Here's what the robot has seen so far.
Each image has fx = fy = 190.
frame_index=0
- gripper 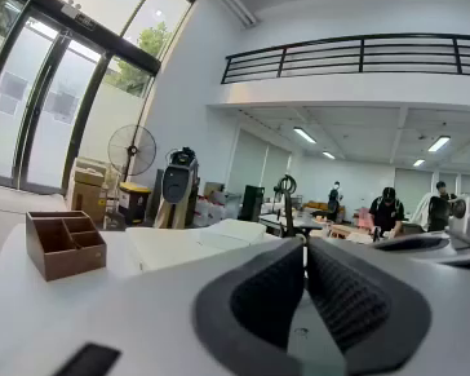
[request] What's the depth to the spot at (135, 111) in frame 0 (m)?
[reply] ~3.38 m.
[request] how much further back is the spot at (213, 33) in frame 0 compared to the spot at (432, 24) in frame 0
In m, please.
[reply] ~2.40 m.
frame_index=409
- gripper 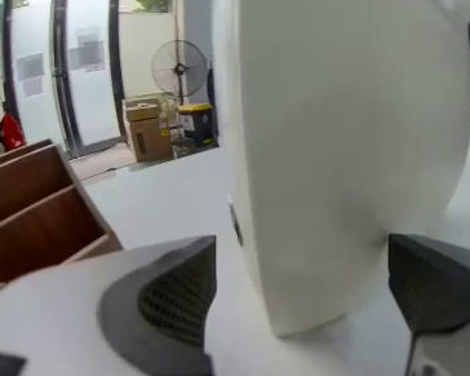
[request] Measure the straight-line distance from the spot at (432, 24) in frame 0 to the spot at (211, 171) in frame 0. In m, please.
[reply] ~5.21 m.
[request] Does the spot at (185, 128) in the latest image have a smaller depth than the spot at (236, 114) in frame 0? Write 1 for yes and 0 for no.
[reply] 1
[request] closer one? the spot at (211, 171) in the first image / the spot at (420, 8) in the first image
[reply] The spot at (420, 8) in the first image.
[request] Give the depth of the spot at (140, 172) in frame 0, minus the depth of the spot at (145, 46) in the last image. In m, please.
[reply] 0.87 m.
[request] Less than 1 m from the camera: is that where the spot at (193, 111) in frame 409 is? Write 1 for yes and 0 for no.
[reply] 0
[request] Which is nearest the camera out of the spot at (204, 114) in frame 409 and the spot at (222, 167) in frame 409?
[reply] The spot at (222, 167) in frame 409.
